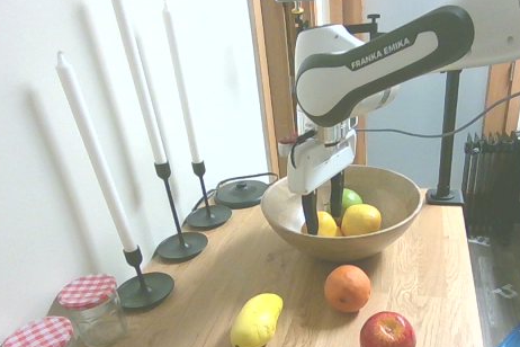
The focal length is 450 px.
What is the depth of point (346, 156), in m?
0.84
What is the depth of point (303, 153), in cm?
71.5
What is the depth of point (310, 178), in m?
0.74
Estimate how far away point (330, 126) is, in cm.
63.1
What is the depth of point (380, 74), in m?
0.55
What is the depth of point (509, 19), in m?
0.48
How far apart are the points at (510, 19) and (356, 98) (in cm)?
19.4
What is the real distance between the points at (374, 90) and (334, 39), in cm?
16.5
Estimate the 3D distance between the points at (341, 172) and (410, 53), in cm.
35.3
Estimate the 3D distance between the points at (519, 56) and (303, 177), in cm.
34.7
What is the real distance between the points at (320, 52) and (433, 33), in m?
0.23
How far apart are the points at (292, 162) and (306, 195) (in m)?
0.08
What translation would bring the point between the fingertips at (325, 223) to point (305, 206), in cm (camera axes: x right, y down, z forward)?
-3.8, -3.0, -6.6
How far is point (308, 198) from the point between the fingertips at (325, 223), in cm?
9.7
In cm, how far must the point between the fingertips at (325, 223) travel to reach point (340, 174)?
9.9
